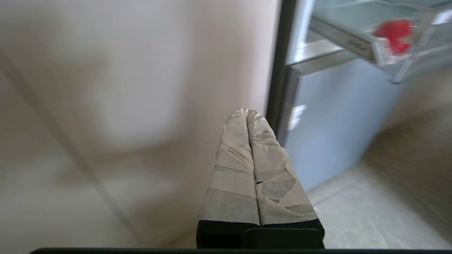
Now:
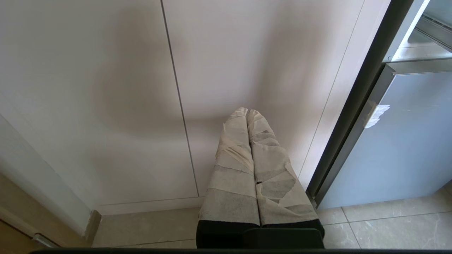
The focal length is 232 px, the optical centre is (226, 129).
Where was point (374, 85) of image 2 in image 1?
[285, 89]
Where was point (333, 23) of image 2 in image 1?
[228, 37]
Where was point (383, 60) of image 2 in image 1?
[286, 63]
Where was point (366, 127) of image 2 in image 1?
[289, 129]
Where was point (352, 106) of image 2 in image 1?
[272, 110]
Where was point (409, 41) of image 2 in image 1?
[303, 41]
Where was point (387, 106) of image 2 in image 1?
[303, 105]
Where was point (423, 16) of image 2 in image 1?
[310, 17]
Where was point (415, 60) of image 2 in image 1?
[312, 58]
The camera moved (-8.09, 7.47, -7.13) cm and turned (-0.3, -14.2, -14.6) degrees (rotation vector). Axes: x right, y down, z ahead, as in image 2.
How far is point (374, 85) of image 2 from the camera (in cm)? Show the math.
Match in image 1: (285, 89)
Lens distortion: small
Without the rotation = (285, 89) rotated by (0.3, 14.2, 14.6) degrees = (361, 109)
Shift in y = 109 − 85 = 24 px
Pixels from centre = 109 − 129 = -20 px
Depth = (focal length × move down − pixels from centre × move ahead) / shift = (232 × 7.47 − (-20) × (-7.13)) / 24 = (1733.04 − 142.6) / 24 = 1590.44 / 24 = 66.3 cm
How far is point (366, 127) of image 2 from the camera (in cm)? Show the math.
Match in image 1: (289, 129)
Lens distortion: small
Without the rotation = (289, 129) rotated by (0.3, 14.2, 14.6) degrees = (354, 153)
Shift in y = 153 − 127 = 26 px
Pixels from centre = 153 − 129 = 24 px
Depth = (focal length × move down − pixels from centre × move ahead) / shift = (232 × 7.47 − 24 × (-7.13)) / 26 = (1733.04 − (-171.12)) / 26 = 1904.16 / 26 = 73.2 cm
